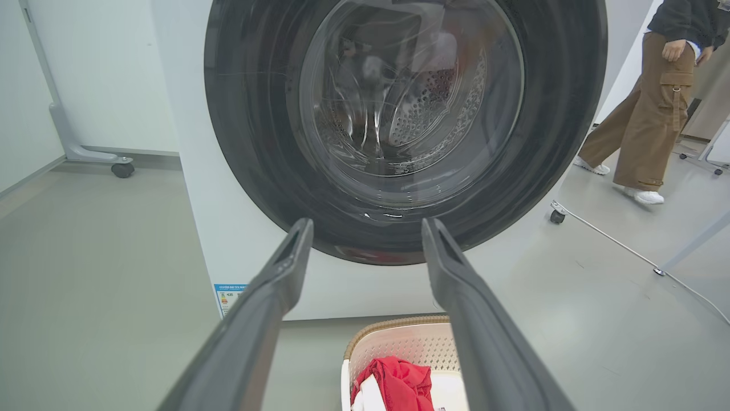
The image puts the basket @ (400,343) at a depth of 492 millimetres.
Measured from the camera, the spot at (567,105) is 355 millimetres away.
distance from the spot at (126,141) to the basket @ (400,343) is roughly 1176 millimetres
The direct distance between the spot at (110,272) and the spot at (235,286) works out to 367 millimetres.
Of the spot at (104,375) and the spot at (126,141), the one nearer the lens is the spot at (104,375).
